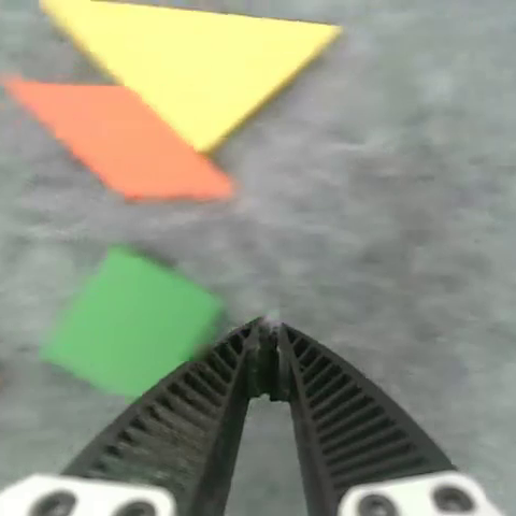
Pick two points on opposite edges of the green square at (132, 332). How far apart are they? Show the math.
Physical size ≈ 3.5 cm
Edge pixels: (102, 388), (168, 270)
Size in pixels = √((168 - 102)² + (388 - 270)²) = 135 px
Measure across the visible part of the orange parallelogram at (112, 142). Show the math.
Physical size ≈ 2.7 cm
Edge pixels: (89, 168), (148, 104)
Size in pixels = √((148 - 89)² + (168 - 104)²) = 87 px
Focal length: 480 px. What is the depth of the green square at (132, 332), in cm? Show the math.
Depth = focal length × physical size / size in pixels = 480 × 3.5 / 135 = 12.4 cm
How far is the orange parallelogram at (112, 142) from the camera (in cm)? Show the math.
Depth = focal length × physical size / size in pixels = 480 × 2.7 / 87 = 14.9 cm
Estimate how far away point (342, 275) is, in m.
0.157
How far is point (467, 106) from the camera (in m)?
0.181
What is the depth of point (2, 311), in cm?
13.4
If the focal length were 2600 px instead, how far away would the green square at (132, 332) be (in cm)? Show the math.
Depth = focal length × physical size / size in pixels = 2600 × 3.5 / 135 = 67.4 cm
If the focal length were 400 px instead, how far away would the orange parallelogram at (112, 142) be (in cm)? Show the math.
Depth = focal length × physical size / size in pixels = 400 × 2.7 / 87 = 12.4 cm
